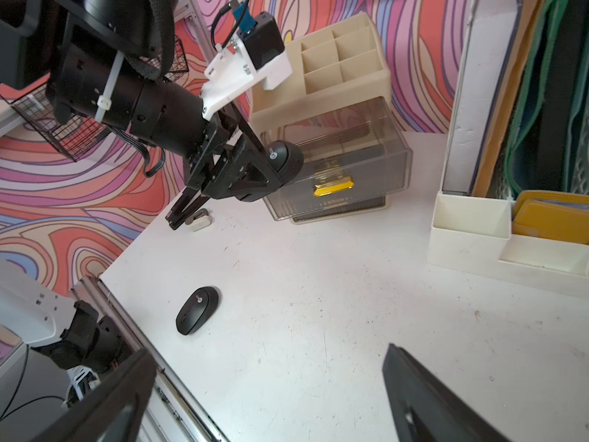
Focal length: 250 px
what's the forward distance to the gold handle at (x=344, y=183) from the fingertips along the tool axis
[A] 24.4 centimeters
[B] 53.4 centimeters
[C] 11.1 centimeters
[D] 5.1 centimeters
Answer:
A
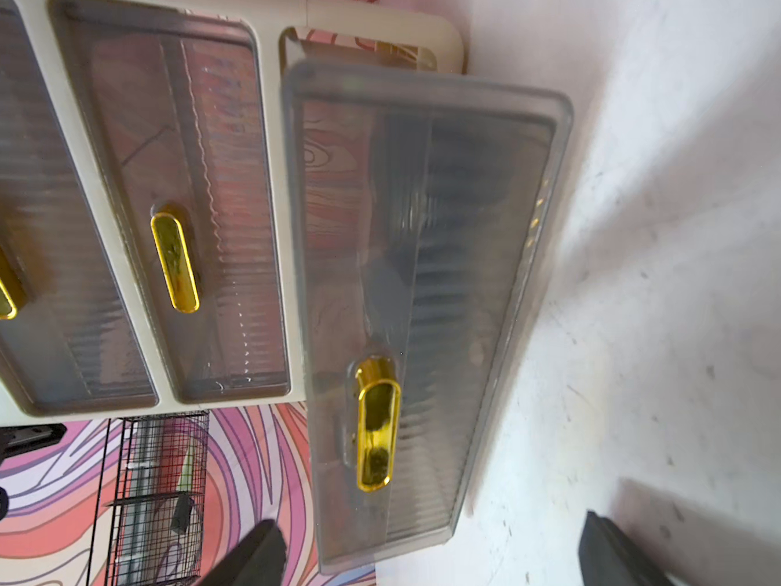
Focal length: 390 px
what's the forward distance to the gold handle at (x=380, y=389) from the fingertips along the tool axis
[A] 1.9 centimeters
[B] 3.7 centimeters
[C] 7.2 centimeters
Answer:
B
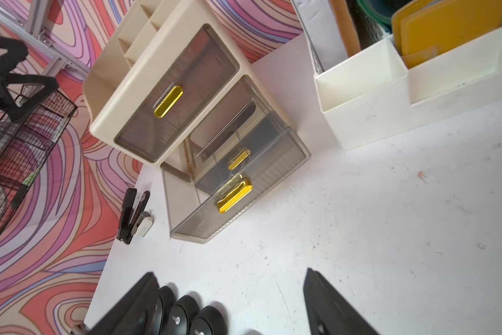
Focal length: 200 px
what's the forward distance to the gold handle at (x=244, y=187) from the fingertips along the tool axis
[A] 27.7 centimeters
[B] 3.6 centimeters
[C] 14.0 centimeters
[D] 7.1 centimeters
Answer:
C
